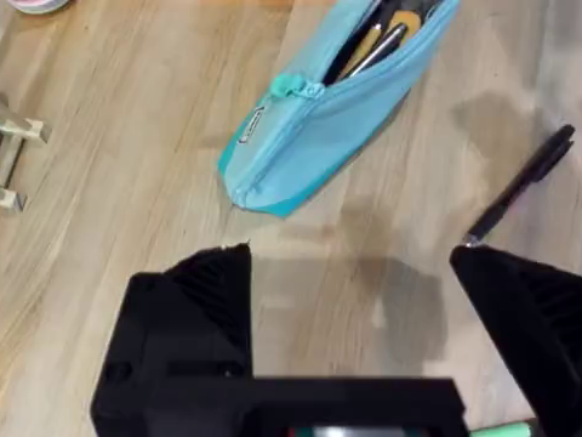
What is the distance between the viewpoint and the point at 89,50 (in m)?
0.416

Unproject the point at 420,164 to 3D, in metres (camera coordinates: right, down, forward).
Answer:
(0.110, -0.046, 0.390)

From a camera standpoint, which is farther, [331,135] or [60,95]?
[60,95]

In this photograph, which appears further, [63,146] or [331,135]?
[63,146]

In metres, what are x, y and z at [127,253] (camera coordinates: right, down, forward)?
(-0.142, 0.030, 0.372)

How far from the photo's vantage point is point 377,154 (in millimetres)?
392

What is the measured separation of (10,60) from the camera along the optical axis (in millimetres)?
414

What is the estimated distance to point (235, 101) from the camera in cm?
40.3

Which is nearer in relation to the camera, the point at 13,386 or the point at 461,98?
the point at 13,386

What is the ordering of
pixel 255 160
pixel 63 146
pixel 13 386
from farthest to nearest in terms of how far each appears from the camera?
pixel 63 146, pixel 13 386, pixel 255 160

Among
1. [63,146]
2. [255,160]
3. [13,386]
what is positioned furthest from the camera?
[63,146]

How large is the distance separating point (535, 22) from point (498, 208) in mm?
181

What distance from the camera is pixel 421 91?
40.5 cm

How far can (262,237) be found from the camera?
375 mm

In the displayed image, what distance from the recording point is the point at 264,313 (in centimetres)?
36.1

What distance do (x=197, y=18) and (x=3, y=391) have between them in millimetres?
376

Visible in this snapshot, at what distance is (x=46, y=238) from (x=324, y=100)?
268 mm

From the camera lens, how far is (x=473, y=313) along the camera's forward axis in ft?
1.189

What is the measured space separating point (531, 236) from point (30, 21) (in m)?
0.504

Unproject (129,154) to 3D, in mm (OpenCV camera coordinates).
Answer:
(-148, -58, 392)

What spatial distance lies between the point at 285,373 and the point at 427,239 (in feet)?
0.522

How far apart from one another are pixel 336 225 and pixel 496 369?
164 millimetres

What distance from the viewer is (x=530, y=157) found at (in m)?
0.391
